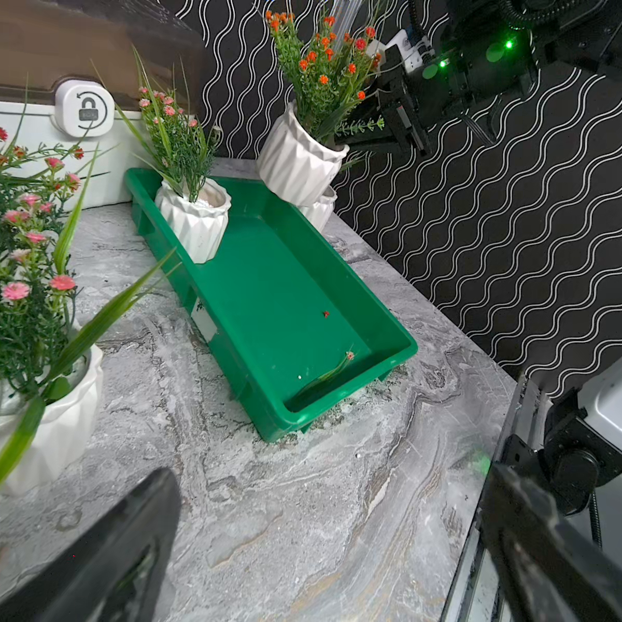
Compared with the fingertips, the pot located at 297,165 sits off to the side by 42 mm to the left.
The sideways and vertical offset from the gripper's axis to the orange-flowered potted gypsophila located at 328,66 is 6 mm to the left and 123 mm up.
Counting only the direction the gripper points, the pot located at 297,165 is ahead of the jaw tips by 353 mm.
